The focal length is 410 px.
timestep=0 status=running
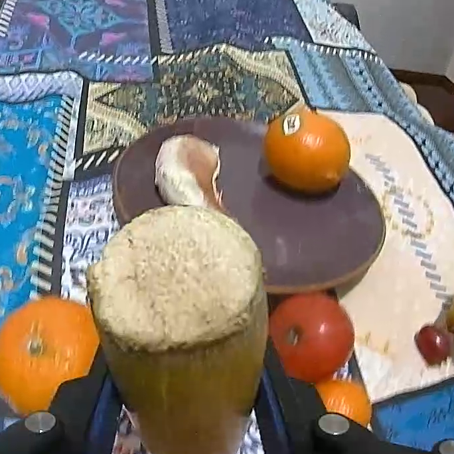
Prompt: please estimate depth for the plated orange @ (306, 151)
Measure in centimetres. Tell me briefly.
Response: Looks like 27.6 centimeters.

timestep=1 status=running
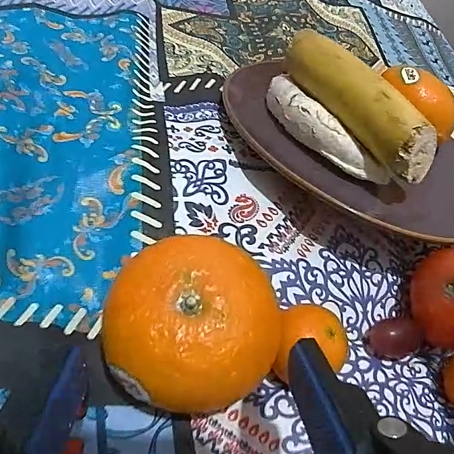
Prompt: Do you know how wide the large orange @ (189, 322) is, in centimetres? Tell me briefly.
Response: Approximately 5.8 centimeters.

